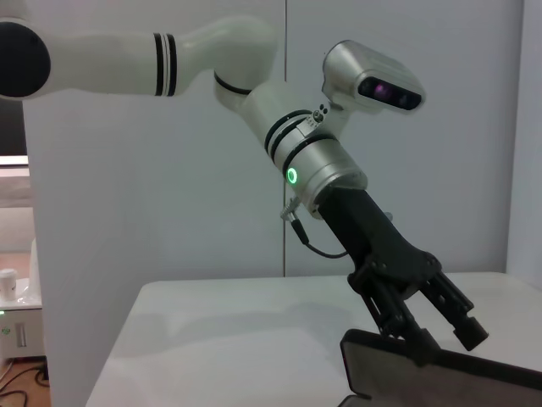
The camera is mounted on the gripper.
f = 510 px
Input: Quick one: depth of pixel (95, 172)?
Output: Maybe 29.9 in.
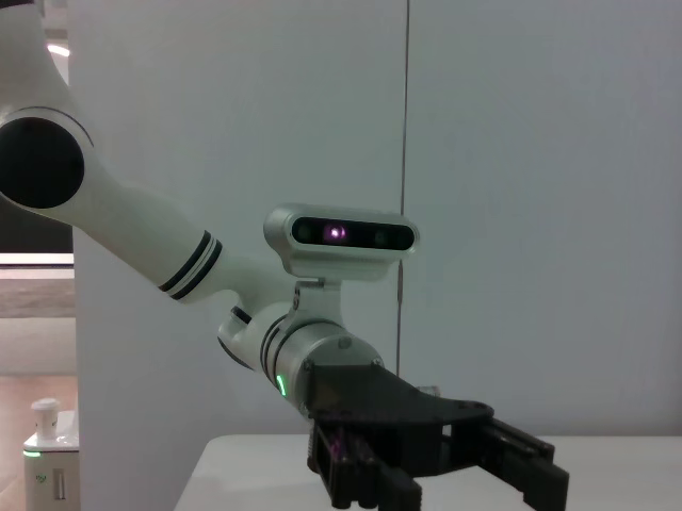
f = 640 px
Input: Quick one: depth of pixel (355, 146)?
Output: Maybe 28.8 in.
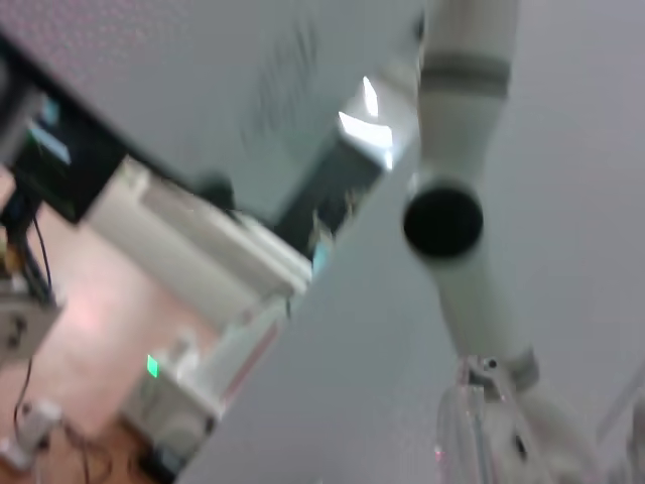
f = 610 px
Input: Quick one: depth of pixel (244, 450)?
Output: Maybe 32.2 in.
